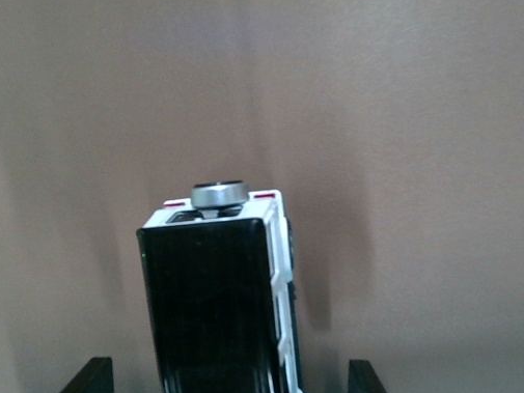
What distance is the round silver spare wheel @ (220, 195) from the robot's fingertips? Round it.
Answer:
I estimate 0.08 m.
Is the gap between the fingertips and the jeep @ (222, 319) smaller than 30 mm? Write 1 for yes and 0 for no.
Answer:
0
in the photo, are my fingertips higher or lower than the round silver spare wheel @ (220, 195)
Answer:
The fingertips are lower in the photo.
